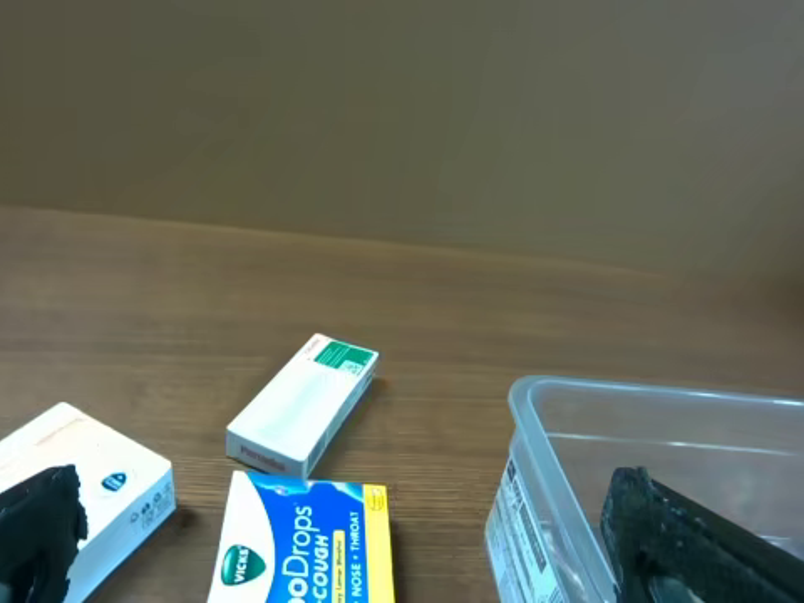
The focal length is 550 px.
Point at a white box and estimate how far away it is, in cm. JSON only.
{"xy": [280, 434], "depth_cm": 30.5}
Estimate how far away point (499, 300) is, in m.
0.541
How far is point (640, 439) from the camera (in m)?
0.268
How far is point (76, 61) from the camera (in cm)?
51.1
